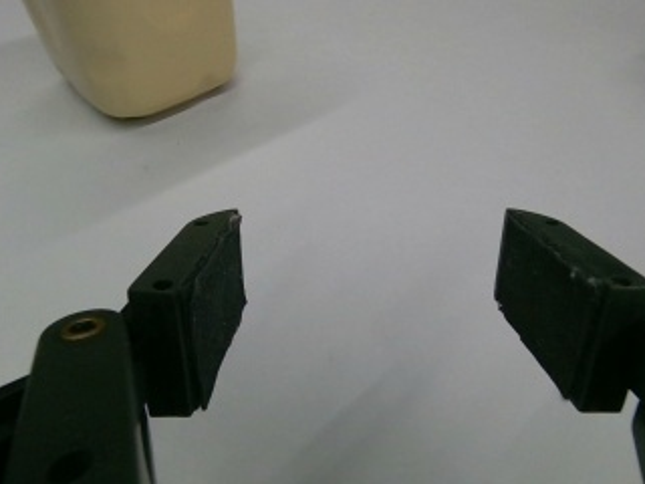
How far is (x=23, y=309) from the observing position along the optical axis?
0.163 meters

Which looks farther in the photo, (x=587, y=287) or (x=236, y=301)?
(x=236, y=301)

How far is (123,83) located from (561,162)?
22.7cm

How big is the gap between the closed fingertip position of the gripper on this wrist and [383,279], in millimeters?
68

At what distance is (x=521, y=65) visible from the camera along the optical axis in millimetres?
297

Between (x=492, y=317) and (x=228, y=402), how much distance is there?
10.2 cm

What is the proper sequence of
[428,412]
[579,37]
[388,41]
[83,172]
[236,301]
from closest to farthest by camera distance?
[236,301], [428,412], [83,172], [388,41], [579,37]

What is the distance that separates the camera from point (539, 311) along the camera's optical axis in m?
0.086

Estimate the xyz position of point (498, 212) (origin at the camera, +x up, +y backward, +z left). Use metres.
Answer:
(0.014, -0.204, -0.084)

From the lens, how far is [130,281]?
0.566 feet

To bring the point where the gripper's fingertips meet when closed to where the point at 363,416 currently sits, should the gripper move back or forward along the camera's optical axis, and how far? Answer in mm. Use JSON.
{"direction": "forward", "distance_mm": 31}

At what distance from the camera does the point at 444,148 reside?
234mm

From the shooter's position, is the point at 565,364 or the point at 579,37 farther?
the point at 579,37

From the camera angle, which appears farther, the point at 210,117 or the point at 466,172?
the point at 210,117

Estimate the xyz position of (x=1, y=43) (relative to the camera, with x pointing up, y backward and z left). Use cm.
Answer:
(12.5, -28.4, 20.2)

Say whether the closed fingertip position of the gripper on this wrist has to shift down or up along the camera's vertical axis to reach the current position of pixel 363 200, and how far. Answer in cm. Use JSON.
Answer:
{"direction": "up", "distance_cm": 2.1}

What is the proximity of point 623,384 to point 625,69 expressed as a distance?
32.0 centimetres

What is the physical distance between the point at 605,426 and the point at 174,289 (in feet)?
0.486

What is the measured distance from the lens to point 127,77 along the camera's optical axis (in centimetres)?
21.1

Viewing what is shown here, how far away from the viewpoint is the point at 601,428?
141 millimetres

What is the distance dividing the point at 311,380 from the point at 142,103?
0.163 m

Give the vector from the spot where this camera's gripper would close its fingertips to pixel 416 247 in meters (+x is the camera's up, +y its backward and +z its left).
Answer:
(0.000, -0.078, -0.025)

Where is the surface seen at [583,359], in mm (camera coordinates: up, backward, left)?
(-21, -74, -46)

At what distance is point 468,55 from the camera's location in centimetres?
30.3

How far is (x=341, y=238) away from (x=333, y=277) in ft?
0.068

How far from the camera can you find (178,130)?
0.234 meters

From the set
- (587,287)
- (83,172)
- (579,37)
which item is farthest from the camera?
(579,37)
